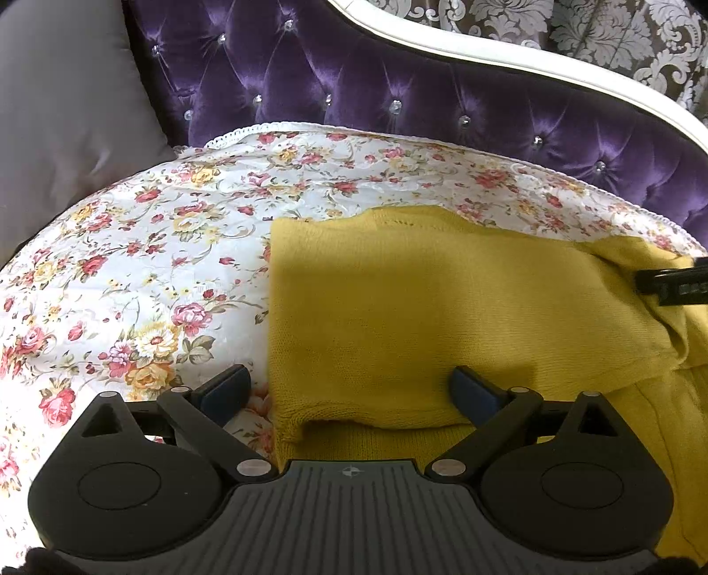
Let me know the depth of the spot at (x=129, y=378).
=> 13.4 centimeters
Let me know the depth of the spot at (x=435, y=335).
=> 14.9 centimeters
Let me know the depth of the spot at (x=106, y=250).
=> 20.9 centimeters
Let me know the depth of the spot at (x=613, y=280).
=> 19.7 centimeters
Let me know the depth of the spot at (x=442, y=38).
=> 33.8 centimeters
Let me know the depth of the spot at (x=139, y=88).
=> 27.4 centimeters
